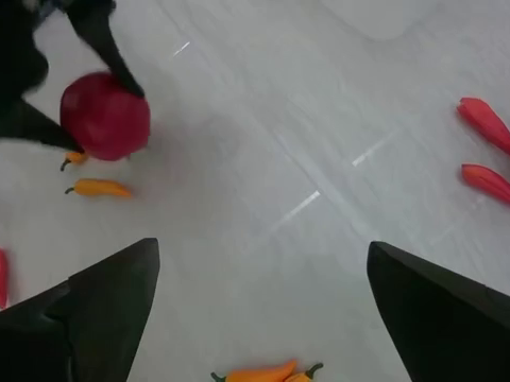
- gripper tip distance to the red pepper at [481, 178]: 20.9 cm
